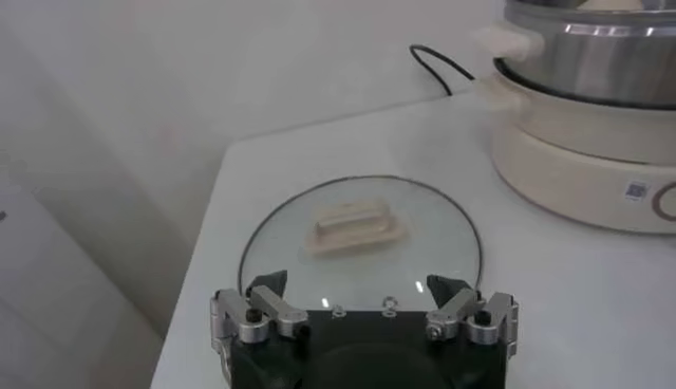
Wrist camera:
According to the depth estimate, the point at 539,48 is 325 millimetres from the camera.
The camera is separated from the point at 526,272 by 358 millimetres.
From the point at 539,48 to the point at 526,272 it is 220 millimetres.
